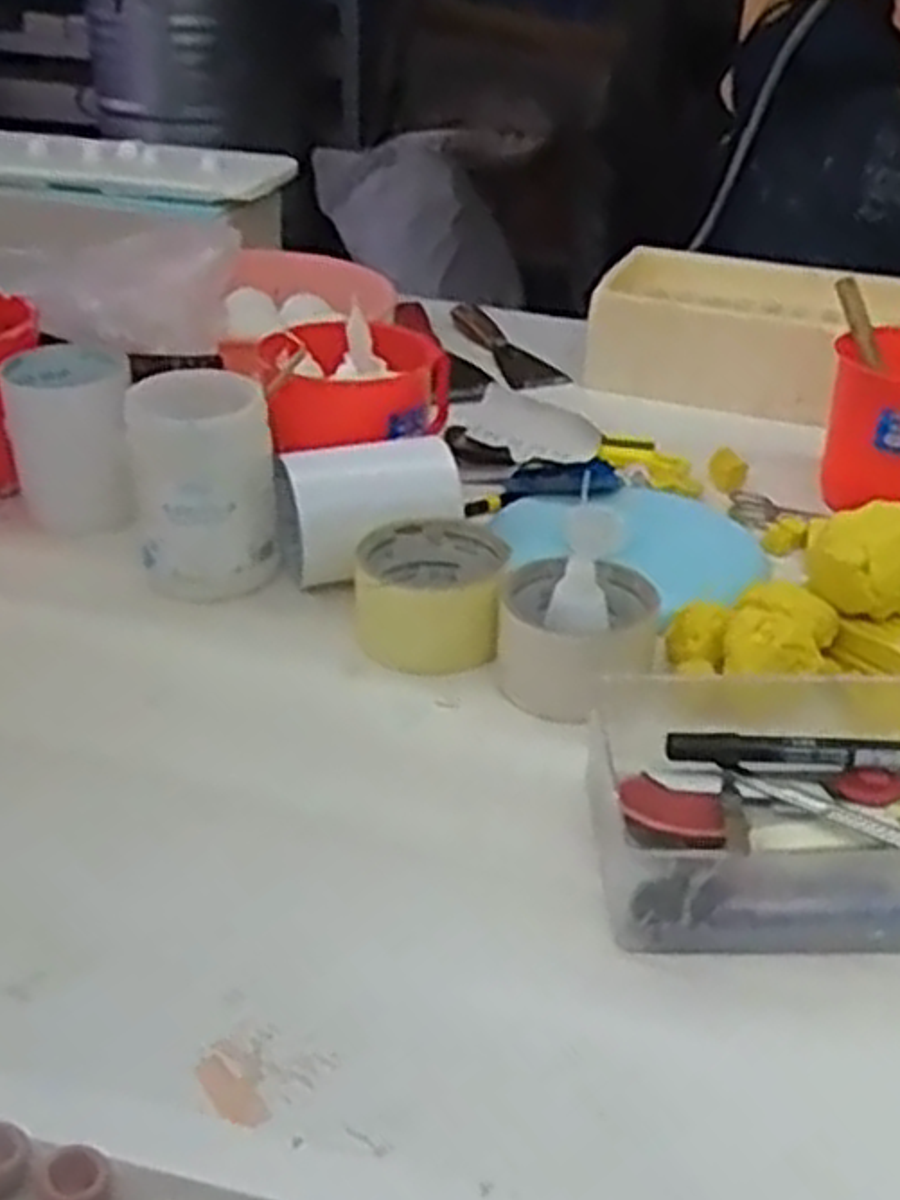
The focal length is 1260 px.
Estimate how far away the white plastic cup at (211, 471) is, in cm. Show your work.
Opposite edges: (188, 370), (220, 601)
True size: about 14.2 cm
Apparent size = sqrt((220 - 188)^2 + (601 - 370)^2) = 233 px
Distance from the camera = focal length * true size / apparent size = 1260 * 14.2 / 233 = 76.8 cm
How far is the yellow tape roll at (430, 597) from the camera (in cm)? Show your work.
Opposite edges: (430, 518), (430, 676)
True size: about 9.2 cm
Apparent size = 676 - 518 = 158 px
Distance from the camera = focal length * true size / apparent size = 1260 * 9.2 / 158 = 73.4 cm
